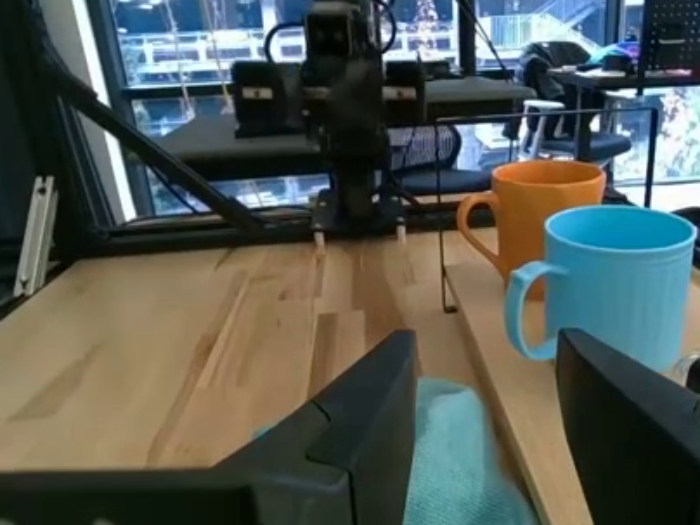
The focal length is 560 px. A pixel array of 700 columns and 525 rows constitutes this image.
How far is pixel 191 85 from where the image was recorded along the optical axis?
3679 mm

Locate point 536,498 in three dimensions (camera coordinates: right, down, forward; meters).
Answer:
(0.093, 0.117, 0.270)

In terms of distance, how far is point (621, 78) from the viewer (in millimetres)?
2347

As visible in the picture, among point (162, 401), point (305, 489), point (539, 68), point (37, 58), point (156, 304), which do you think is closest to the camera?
point (305, 489)

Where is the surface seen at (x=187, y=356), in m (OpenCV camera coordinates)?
(-0.136, 0.080, 0.513)

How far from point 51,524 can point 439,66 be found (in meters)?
1.56

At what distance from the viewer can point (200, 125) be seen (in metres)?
1.47

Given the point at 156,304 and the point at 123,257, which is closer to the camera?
the point at 156,304

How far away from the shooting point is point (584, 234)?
0.35 meters

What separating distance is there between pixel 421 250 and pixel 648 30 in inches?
83.42

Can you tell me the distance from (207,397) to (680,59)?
255.3 cm

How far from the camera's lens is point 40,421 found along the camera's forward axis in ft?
1.46

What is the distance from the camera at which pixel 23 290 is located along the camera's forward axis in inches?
27.24

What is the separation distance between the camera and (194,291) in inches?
25.78

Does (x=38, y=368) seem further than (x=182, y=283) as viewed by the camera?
No

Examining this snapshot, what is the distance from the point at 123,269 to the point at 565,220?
1.890 ft

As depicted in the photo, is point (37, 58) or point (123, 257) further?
point (123, 257)

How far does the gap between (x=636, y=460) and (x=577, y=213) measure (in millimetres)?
305

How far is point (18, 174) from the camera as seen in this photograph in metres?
0.86

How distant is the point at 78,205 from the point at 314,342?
1.396 feet

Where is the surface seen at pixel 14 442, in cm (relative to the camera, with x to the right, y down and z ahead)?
(-22.4, 12.2, 42.2)

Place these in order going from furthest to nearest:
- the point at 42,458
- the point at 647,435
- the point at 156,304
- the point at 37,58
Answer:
the point at 37,58
the point at 156,304
the point at 42,458
the point at 647,435

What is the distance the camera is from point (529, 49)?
365.8cm
